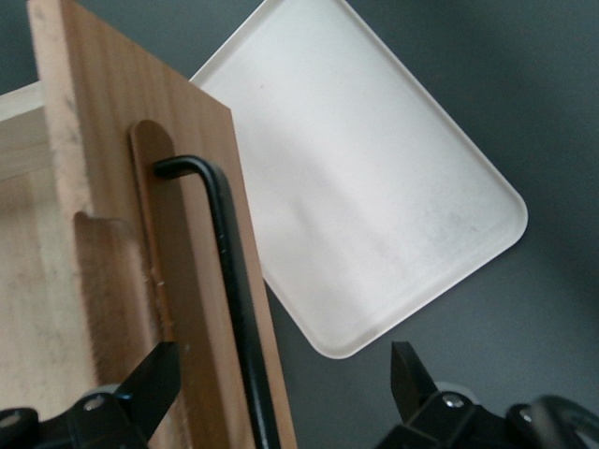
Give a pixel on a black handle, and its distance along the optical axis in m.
(234, 299), 0.15 metres

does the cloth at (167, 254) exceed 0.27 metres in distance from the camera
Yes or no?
not in this picture

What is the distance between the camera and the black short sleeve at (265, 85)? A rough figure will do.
no black short sleeve in view

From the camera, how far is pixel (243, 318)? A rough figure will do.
about 0.15 metres

